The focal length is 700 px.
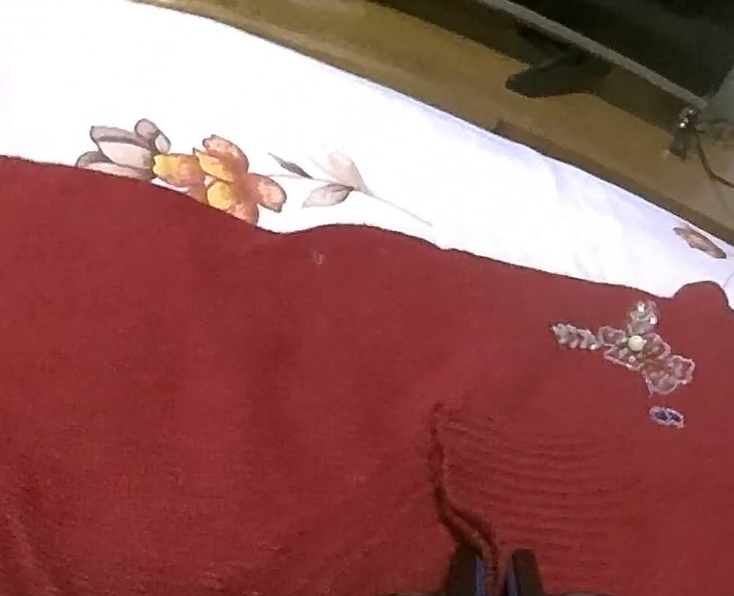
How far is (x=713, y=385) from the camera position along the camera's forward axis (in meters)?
0.244

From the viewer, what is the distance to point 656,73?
0.744 m

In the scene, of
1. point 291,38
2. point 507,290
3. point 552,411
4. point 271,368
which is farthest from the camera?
point 291,38

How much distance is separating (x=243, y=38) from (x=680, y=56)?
57.8cm

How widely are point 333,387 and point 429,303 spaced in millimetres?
52

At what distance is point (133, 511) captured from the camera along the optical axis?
136 mm

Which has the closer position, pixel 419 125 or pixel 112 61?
pixel 112 61

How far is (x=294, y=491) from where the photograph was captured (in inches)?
6.01

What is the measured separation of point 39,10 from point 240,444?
26.6 cm

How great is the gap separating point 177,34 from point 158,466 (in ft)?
0.813

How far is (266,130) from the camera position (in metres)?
0.279

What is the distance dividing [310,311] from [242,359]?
0.094 feet

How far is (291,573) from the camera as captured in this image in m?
0.137

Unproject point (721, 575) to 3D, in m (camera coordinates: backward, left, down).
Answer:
(-0.175, -0.100, 0.079)

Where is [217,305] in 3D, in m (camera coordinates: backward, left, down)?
(-0.188, 0.040, 0.001)

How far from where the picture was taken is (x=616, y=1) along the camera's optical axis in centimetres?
70.4

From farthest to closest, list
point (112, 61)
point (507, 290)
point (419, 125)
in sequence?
point (419, 125) > point (112, 61) > point (507, 290)

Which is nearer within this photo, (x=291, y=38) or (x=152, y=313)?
(x=152, y=313)

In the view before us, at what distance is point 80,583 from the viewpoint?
4.76 inches

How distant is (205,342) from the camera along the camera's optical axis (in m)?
0.177

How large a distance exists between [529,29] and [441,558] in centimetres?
73.9

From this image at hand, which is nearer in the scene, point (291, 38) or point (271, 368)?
point (271, 368)

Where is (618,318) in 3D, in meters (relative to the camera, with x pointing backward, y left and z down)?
(-0.254, -0.093, 0.007)
